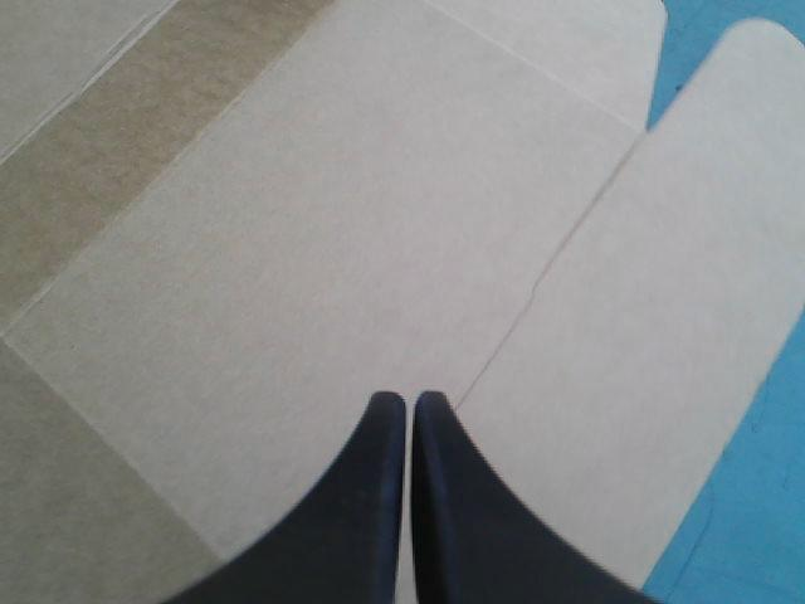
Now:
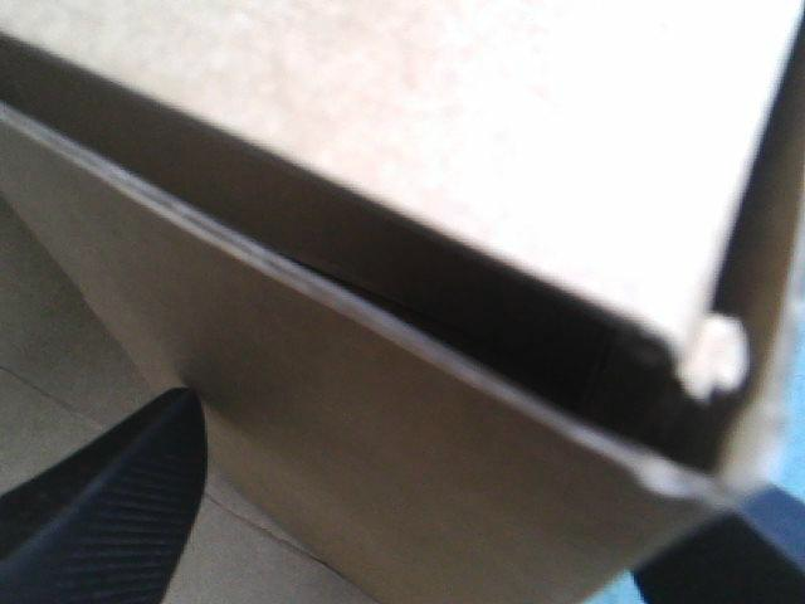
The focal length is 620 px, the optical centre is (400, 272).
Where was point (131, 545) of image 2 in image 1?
on the gripper
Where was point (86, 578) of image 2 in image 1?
on the gripper
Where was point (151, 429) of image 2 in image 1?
on the gripper
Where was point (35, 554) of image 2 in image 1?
on the gripper
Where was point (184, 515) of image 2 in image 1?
on the gripper
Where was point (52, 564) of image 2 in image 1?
on the gripper
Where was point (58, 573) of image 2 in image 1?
on the gripper
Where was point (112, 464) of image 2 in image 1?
on the gripper
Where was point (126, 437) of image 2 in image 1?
on the gripper
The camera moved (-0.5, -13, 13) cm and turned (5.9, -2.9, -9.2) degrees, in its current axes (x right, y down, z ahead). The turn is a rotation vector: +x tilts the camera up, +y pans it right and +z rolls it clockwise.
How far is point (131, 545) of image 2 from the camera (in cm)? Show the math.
Same point in image 1: it moves with the camera, so can't triangulate
Estimated depth ≈ 9.2 cm
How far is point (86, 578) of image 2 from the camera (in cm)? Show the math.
Same point in image 1: it moves with the camera, so can't triangulate
Estimated depth ≈ 7.9 cm
